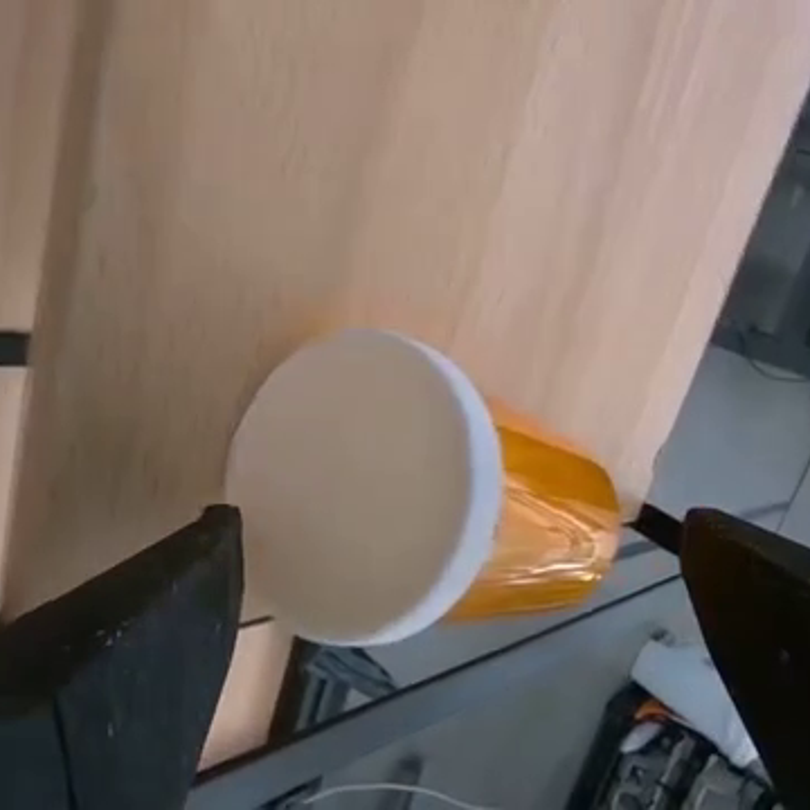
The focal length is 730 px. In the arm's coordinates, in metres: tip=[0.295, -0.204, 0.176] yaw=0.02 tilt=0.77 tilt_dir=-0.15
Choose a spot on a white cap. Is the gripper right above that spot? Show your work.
White cap: at (410, 516)
Where the gripper would land: (33, 265)
Error right in the image ≈ -0.010 m (measured parallel to the ground, though from here the point appears right of the landing spot)
Error up in the image ≈ 0.006 m (measured parallel to the ground, though from here the point appears below the landing spot)
Image right, in the arm's axes = (cos(yaw), sin(yaw)) = (cos(0.02), sin(0.02)) = (1.000, 0.020)
Image up, in the arm's axes = (-sin(yaw), cos(yaw)) = (-0.020, 1.000)
Move = error right × image right + error up × image up = -0.010 × (1.000, 0.020) + 0.006 × (-0.020, 1.000) = (-0.010, 0.006) m
New position = tip + move = (0.295, -0.204) + (-0.010, 0.006) = (0.285, -0.198) m
Distance to move = √((-0.010)² + 0.006²) = 0.012 m
Lined up (within 0.02 m)? 0.012 < 0.02, so yes
